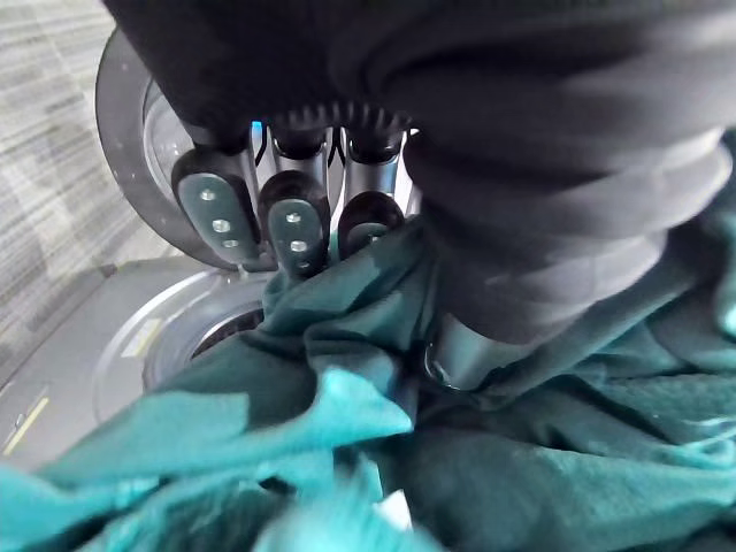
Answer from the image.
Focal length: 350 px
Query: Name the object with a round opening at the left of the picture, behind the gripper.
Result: a front-loading washer or dryer
Query: How far is it from the point located at (x=516, y=461) over to the surface at (x=485, y=243)? Give it in m. No need to be exact. Format: JSON
Result: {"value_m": 0.07}
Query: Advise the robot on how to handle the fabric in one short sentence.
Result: Grip the bunched cloth firmly and keep loose folds from snagging on the machine's door.
Query: The surface at (x=355, y=217) — depth? Give it in m. No need to be exact. Format: JSON
Result: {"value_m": 0.10}
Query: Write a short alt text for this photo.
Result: Robot hand holding teal fabric near a laundry machine
Query: In terms of depth, which comes first from the camera: the surface at (x=357, y=110) or the point located at (x=516, y=461)? Format: JSON
Result: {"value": "surface at (x=357, y=110)"}
Query: Pick the nearer of the surface at (x=554, y=258) and the surface at (x=242, y=405). Format: JSON
Result: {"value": "surface at (x=554, y=258)"}
